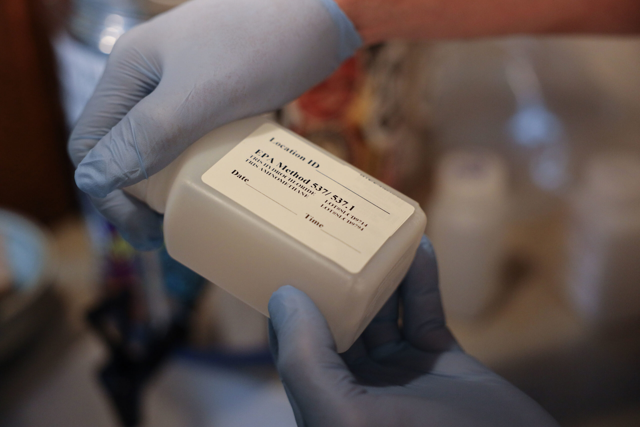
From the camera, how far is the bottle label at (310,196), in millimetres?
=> 264 millimetres
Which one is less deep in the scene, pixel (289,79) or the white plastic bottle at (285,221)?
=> the white plastic bottle at (285,221)
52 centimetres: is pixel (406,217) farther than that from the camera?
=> nope
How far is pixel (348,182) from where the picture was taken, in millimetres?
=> 273 millimetres
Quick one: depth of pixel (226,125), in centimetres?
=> 28.7 centimetres
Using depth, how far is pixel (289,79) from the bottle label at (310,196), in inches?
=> 2.9 inches
